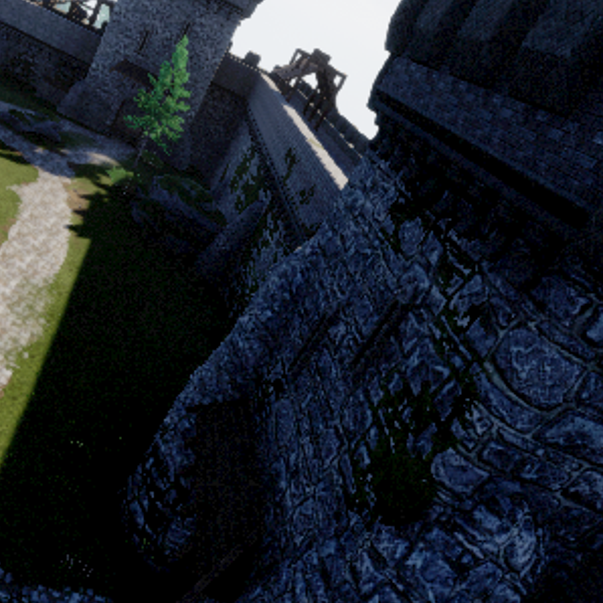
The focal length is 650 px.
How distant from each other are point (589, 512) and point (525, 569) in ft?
3.91

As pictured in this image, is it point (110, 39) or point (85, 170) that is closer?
point (85, 170)

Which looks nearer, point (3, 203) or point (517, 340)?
point (517, 340)

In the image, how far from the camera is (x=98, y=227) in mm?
36520

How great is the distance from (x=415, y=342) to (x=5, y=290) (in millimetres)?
20357

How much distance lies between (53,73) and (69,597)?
51217 millimetres

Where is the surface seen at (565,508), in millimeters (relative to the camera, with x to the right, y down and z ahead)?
(3509, 2836, 9955)

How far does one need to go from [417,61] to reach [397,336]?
6246mm

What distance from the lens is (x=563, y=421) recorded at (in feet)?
30.3

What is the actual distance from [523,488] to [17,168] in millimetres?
36236

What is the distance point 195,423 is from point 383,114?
31.7 ft

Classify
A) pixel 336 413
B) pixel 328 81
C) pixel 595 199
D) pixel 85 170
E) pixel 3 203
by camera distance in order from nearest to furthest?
pixel 595 199, pixel 336 413, pixel 3 203, pixel 85 170, pixel 328 81

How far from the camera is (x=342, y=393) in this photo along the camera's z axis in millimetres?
12766

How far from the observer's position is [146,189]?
142ft

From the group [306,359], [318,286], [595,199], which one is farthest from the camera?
[318,286]

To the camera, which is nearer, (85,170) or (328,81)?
(85,170)

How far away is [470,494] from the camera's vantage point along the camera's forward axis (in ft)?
31.6

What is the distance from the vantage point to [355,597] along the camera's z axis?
9861 mm

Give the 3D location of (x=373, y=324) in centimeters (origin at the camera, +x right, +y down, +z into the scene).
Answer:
(125, 41, 1283)

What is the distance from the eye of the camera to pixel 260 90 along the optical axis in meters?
52.9

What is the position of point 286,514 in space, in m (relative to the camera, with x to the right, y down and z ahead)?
(-0.39, 4.07, 12.75)

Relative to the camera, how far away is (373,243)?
14.3 meters

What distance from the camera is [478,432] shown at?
9291 mm
